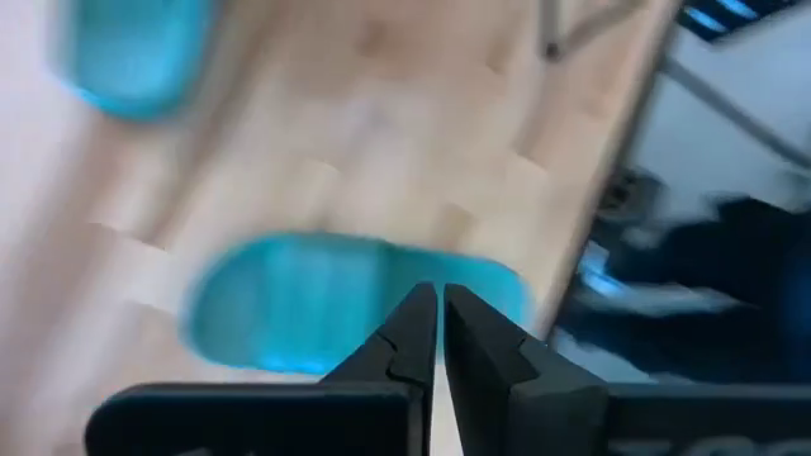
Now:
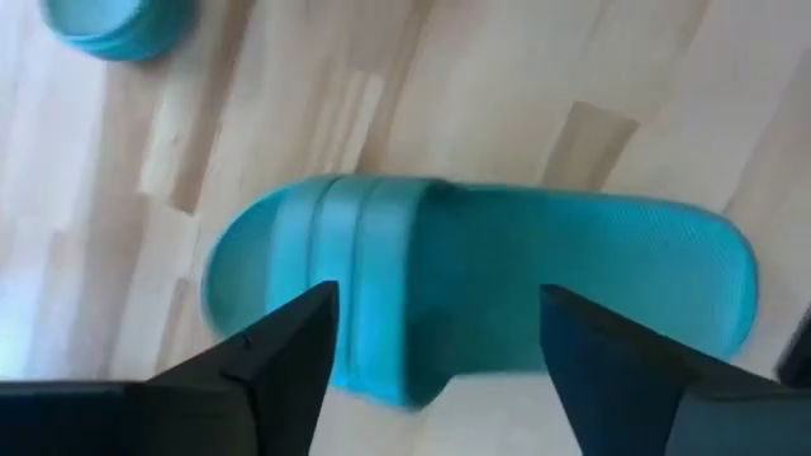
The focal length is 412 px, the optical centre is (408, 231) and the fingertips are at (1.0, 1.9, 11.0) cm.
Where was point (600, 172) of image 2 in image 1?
[457, 242]
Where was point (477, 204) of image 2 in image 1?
[399, 258]
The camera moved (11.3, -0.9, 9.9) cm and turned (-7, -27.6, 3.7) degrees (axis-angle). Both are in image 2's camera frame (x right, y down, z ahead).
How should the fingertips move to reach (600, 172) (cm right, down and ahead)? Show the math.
In image 1: (457, 242)
Lens distortion: small
Corrected for the turn = (457, 242) rotated by (7, 27.6, -3.7) degrees = (690, 176)
Shift in x = 690 - 600 = 90 px
Pixels from centre = 690 - 408 = 282 px
Depth = (focal length × move right - pixels from centre × move ahead) / shift = (412 × 11.3 - 282 × 9.9) / 90 = (4655.6 - 2791.8) / 90 = 1863.8 / 90 = 20.7 cm
Right of the camera = (x - centre x) × depth / focal length = (600 - 408) × 20.7 / 412 = 9.6 cm
Down from the camera = (y - centre y) × depth / focal length = (172 - 231) × 20.7 / 412 = -3.0 cm
Offset = (right, down, depth) - fingertips = (9.6, -3.0, 20.7) - (1.0, 1.9, 11.0) = (8.6, -4.9, 9.7) cm
Between the fingers? no
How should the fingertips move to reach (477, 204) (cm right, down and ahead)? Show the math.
In image 1: (399, 258)
Lens distortion: small
Corrected for the turn = (399, 258) rotated by (7, 27.6, -3.7) degrees = (612, 200)
Shift in x = 612 - 477 = 135 px
Pixels from centre = 612 - 408 = 204 px
Depth = (focal length × move right - pixels from centre × move ahead) / shift = (412 × 11.3 - 204 × 9.9) / 135 = (4655.6 - 2019.6) / 135 = 2636 / 135 = 19.5 cm
Right of the camera = (x - centre x) × depth / focal length = (477 - 408) × 19.5 / 412 = 3.3 cm
Down from the camera = (y - centre y) × depth / focal length = (204 - 231) × 19.5 / 412 = -1.3 cm
Offset = (right, down, depth) - fingertips = (3.3, -1.3, 19.5) - (1.0, 1.9, 11.0) = (2.3, -3.2, 8.5) cm
Between the fingers? no
